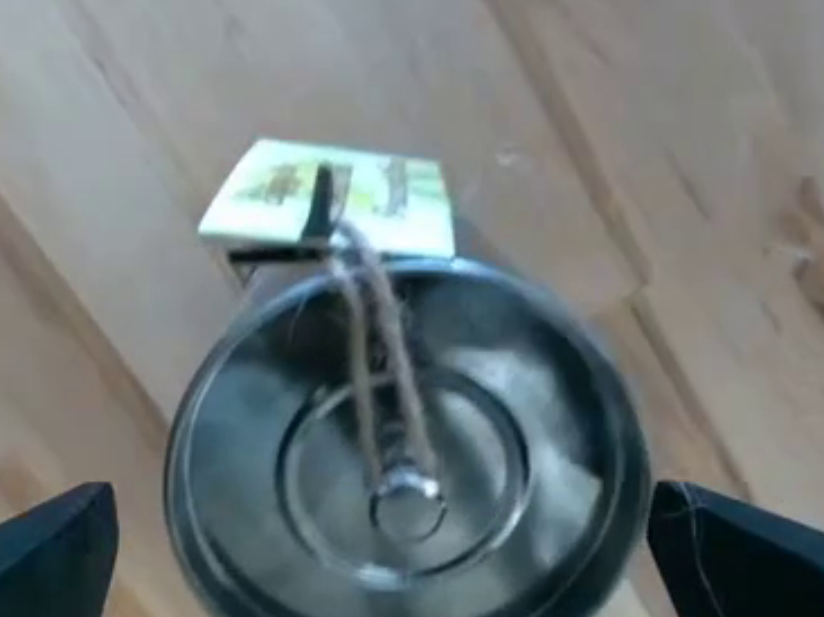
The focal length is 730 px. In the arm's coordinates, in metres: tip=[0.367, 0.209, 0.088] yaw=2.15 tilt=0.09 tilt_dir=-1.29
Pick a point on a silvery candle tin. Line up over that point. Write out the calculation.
Silvery candle tin: pixel (404, 467)
Where the gripper would land: (400, 500)
Error right in the picture ≈ 0.001 m
Error up in the picture ≈ 0.004 m
Picture right, in the arm's axes = (cos(yaw), sin(yaw)) = (cos(2.15), sin(2.15)) = (-0.547, 0.837)
Picture up, in the arm's axes = (-sin(yaw), cos(yaw)) = (-0.837, -0.547)
Move = error right × picture right + error up × picture up = 0.001 × (-0.547, 0.837) + 0.004 × (-0.837, -0.547) = (-0.004, -0.001) m
New position = tip + move = (0.367, 0.209) + (-0.004, -0.001) = (0.363, 0.208) m
Length of the move = √((-0.004)² + (-0.001)²) = 0.004 m
Lined up already (within 0.02 m)? 0.004 < 0.02, so yes
